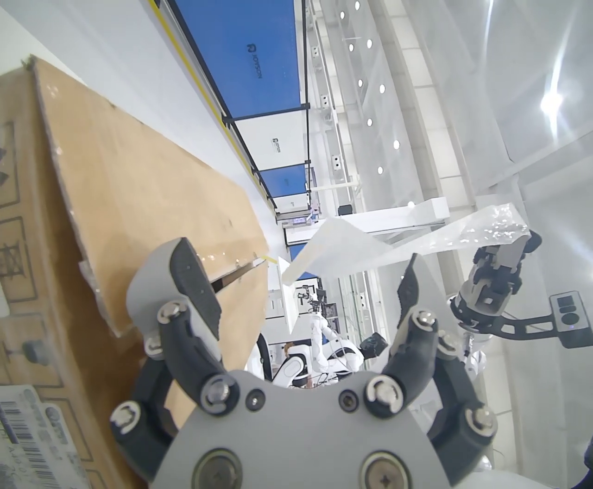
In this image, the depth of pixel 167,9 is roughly 5.3 ft.
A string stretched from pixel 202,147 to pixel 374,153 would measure 20.2 ft.
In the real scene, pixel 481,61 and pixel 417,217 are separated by 11.0 ft, point to point.
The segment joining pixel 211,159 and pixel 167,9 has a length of 4.0 ft.
